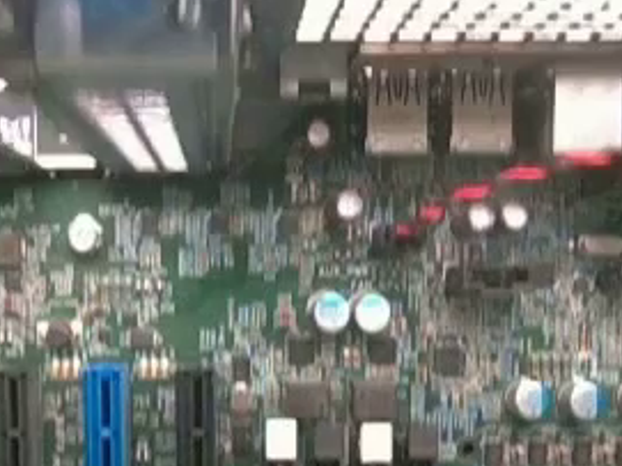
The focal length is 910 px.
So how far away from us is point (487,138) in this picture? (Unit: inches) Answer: 7.8
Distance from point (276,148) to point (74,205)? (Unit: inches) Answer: 1.9
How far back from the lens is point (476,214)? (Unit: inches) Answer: 8.0
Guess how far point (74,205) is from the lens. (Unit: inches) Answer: 8.1
